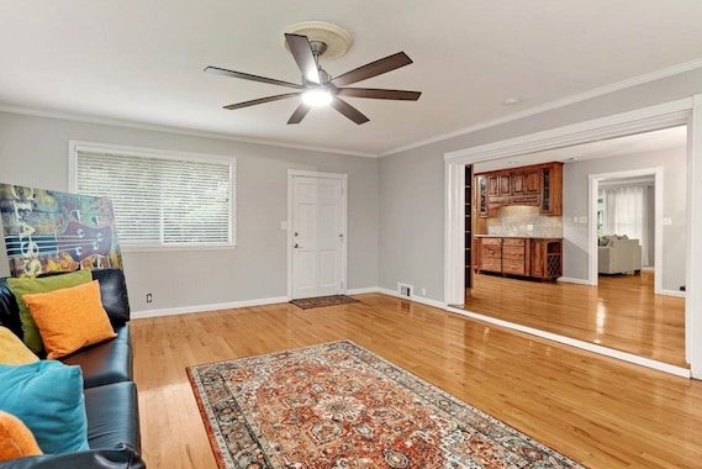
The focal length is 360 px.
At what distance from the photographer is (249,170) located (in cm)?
533

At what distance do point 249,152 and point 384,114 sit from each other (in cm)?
221

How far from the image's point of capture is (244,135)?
5079mm

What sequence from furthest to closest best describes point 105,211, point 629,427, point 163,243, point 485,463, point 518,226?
1. point 518,226
2. point 163,243
3. point 105,211
4. point 629,427
5. point 485,463

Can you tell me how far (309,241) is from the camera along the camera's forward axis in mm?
5935

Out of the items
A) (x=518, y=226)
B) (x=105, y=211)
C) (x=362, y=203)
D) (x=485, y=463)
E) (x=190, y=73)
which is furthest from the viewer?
(x=518, y=226)

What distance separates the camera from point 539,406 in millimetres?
2495

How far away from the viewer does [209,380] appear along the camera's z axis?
2.84 m

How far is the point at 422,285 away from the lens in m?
5.67

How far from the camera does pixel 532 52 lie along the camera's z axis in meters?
2.70

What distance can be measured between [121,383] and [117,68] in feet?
8.15

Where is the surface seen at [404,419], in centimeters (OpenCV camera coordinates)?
(33, 115, 231)

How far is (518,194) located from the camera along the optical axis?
8.23 meters

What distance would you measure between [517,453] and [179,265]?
14.3ft

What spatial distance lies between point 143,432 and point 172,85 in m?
2.80

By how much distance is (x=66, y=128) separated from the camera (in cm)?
418

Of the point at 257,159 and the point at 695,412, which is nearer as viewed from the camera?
the point at 695,412

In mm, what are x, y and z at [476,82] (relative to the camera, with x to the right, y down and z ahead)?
(1128, -1371, 3256)

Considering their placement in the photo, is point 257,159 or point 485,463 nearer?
point 485,463

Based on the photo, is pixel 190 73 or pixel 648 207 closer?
pixel 190 73

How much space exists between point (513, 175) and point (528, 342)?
215 inches

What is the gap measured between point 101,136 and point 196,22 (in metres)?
2.93

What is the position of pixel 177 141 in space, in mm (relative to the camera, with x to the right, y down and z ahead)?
(-2335, -1250, 4807)
